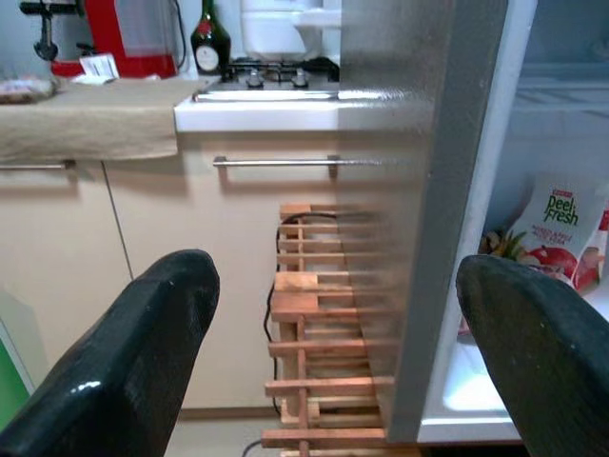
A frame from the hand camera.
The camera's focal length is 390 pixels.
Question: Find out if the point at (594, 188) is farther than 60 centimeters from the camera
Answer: no

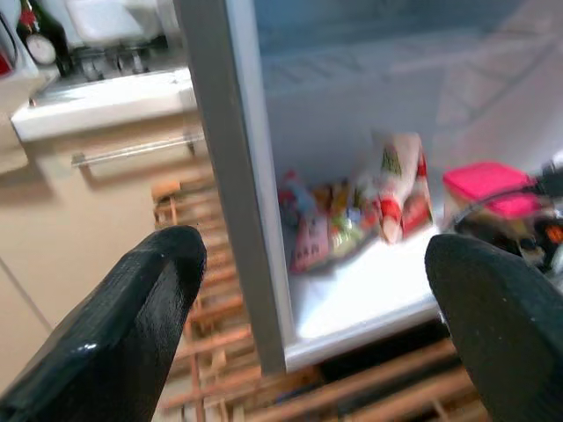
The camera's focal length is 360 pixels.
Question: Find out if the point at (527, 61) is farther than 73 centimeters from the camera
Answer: no

